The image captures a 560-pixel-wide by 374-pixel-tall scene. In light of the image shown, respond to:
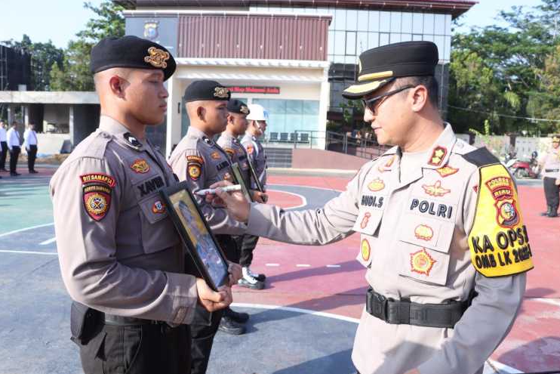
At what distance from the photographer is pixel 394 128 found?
81.0 inches

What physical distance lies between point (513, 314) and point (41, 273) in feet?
18.2

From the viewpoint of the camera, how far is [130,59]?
1.95 meters

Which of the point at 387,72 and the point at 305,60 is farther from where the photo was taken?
the point at 305,60

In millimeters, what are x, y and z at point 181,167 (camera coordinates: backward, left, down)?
(-3560, 761, -152)

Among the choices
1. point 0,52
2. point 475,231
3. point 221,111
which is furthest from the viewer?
point 0,52

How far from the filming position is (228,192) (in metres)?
2.57

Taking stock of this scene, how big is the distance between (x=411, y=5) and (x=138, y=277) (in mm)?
32909

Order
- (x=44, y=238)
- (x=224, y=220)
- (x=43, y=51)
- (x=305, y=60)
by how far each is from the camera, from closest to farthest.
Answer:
(x=224, y=220)
(x=44, y=238)
(x=305, y=60)
(x=43, y=51)

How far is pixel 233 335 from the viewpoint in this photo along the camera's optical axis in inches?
165

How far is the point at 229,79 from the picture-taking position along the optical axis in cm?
2745

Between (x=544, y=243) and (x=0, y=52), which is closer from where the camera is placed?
(x=544, y=243)

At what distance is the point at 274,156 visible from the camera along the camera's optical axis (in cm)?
2500

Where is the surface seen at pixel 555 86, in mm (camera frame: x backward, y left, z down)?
(-31709, -18954, -6917)

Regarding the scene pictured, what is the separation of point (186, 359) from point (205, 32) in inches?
1061

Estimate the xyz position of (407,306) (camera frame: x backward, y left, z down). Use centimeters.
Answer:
(-189, -53, 49)

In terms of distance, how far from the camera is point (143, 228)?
192 cm

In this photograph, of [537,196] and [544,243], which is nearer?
[544,243]

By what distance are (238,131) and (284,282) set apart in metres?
1.96

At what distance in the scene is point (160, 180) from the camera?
2.03m

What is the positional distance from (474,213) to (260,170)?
5.03 metres

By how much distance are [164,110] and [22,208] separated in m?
9.44

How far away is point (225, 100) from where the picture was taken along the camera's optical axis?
401 cm
